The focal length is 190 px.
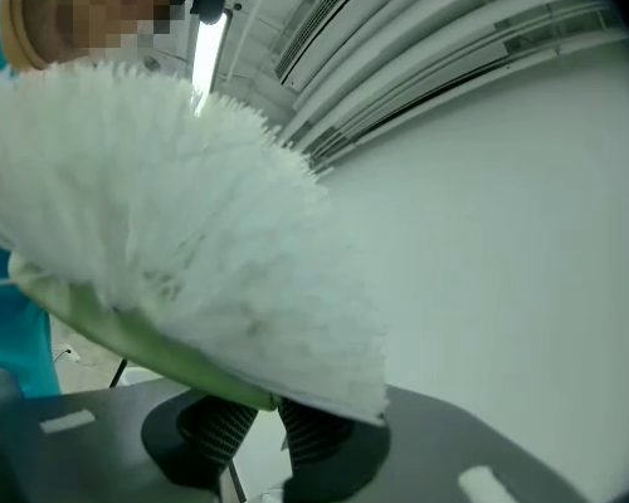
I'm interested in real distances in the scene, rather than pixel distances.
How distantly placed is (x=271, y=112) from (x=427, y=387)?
6.946 ft

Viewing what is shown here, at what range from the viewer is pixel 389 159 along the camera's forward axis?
106.1 centimetres

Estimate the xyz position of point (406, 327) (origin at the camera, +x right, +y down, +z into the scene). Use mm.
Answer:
(320, 250, 604)

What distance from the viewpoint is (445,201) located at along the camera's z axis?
0.688 metres

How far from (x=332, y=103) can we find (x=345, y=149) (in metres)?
0.346

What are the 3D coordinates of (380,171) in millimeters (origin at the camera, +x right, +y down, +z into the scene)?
(391, -462, 1078)

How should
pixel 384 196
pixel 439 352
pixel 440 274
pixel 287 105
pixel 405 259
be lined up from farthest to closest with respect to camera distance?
pixel 287 105 > pixel 384 196 > pixel 405 259 > pixel 440 274 > pixel 439 352

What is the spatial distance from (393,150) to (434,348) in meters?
1.049

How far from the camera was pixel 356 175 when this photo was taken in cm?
125.8

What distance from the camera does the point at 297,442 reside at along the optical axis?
72mm

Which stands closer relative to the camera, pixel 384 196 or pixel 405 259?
pixel 405 259

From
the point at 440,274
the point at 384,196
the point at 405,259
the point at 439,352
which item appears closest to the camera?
the point at 439,352

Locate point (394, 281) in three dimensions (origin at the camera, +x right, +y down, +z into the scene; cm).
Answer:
(31.3, 11.1, 72.9)

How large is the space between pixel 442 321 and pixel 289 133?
1.621m

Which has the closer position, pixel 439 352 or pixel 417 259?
pixel 439 352

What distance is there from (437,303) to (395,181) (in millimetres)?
648

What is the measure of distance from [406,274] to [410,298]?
9.5 cm

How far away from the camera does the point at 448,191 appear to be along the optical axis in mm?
692

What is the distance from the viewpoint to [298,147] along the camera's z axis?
1568 mm

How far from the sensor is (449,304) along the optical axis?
532 mm

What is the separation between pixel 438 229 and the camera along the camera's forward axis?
67.2cm

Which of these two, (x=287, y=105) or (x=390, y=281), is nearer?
(x=390, y=281)

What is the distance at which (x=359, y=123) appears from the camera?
125.1 centimetres
